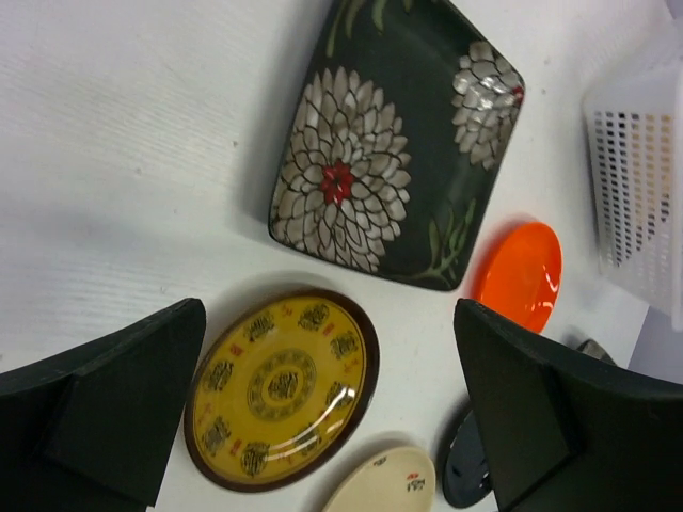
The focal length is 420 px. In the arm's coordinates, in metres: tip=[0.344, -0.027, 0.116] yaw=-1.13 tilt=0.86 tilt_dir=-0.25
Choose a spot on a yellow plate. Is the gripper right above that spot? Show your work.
Yellow plate: at (284, 388)
Spot straight below the gripper: (213, 248)
Gap right in the image ≈ 0.040 m
Gap up in the image ≈ -0.107 m
Image right, in the arm's axes = (cos(yaw), sin(yaw)) = (cos(-1.13), sin(-1.13)) = (0.427, -0.904)
Image up, in the arm's axes = (-sin(yaw), cos(yaw)) = (0.904, 0.427)
Move = gap right * image right + gap up * image up = 0.040 * (0.427, -0.904) + (-0.107) * (0.904, 0.427) = (-0.080, -0.082) m
New position = tip + move = (0.344, -0.027) + (-0.080, -0.082) = (0.264, -0.109) m
Length of the move = sqrt((-0.080)^2 + (-0.082)^2) = 0.115 m
Lined up (within 0.02 m)? 0.115 >= 0.02, so no
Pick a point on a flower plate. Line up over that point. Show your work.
Flower plate: at (394, 139)
Spot straight below the gripper: (213, 248)
Gap right in the image ≈ 0.131 m
Gap up in the image ≈ 0.061 m
Image right, in the arm's axes = (cos(yaw), sin(yaw)) = (cos(-1.13), sin(-1.13)) = (0.427, -0.904)
Image up, in the arm's axes = (-sin(yaw), cos(yaw)) = (0.904, 0.427)
Move = gap right * image right + gap up * image up = 0.131 * (0.427, -0.904) + 0.061 * (0.904, 0.427) = (0.111, -0.092) m
New position = tip + move = (0.344, -0.027) + (0.111, -0.092) = (0.455, -0.119) m
Length of the move = sqrt(0.111^2 + (-0.092)^2) = 0.144 m
Lined up to begin with (within 0.02 m)? 0.144 >= 0.02, so no
